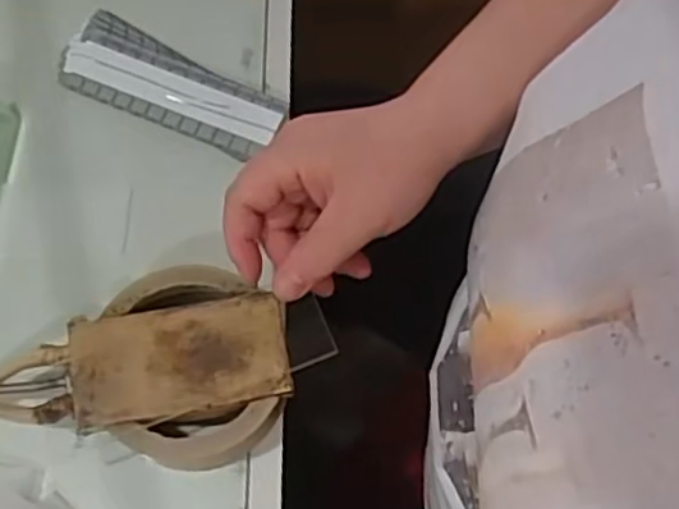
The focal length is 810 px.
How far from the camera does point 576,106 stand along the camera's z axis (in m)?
0.327

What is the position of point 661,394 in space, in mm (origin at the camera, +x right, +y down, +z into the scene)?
(107, 47, 267)

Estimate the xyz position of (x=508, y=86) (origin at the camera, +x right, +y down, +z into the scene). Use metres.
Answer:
(0.081, -0.081, 0.388)

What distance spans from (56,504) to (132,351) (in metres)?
0.082

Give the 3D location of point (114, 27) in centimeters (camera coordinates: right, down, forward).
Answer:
(-13.5, -13.6, 49.4)

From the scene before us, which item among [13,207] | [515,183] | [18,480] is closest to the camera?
[515,183]

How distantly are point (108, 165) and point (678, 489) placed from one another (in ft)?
1.148

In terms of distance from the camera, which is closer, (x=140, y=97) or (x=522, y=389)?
(x=522, y=389)

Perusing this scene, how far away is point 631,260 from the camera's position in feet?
0.947

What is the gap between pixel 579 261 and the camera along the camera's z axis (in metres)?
0.307

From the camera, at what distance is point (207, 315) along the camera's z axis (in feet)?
1.306

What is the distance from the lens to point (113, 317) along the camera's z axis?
398 millimetres

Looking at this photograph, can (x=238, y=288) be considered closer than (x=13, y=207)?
Yes

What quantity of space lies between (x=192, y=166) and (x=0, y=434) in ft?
0.570

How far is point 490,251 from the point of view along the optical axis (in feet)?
1.162

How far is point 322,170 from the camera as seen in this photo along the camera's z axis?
368mm

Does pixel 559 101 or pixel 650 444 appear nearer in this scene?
pixel 650 444

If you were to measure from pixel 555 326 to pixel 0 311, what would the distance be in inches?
11.53

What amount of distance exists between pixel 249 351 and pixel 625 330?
18.0 cm

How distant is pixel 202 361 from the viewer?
0.391 metres

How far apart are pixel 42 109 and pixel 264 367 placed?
0.697 ft

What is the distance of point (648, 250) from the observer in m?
0.283

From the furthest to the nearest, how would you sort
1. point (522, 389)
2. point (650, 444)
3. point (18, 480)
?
point (18, 480), point (522, 389), point (650, 444)
